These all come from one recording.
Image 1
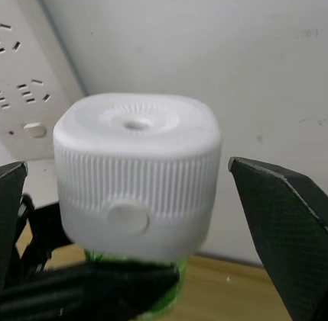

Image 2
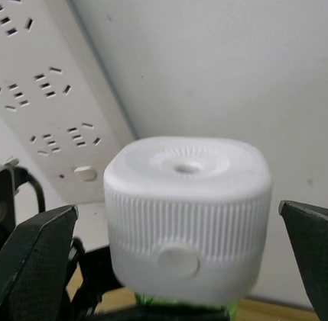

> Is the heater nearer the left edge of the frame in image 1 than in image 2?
yes
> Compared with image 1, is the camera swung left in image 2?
yes
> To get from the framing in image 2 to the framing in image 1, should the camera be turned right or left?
right
